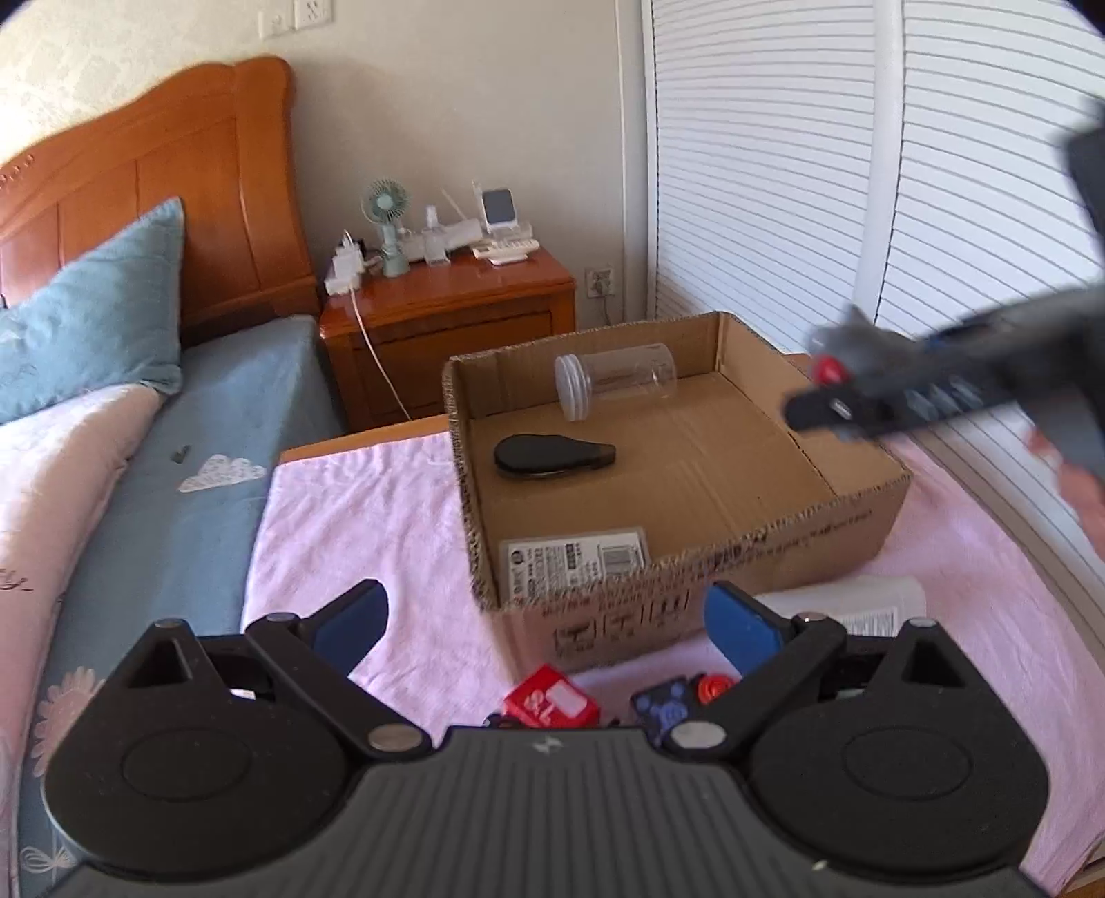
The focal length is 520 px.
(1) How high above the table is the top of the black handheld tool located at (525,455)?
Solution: 2.8 cm
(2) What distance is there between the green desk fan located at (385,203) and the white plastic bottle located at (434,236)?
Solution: 13.0 cm
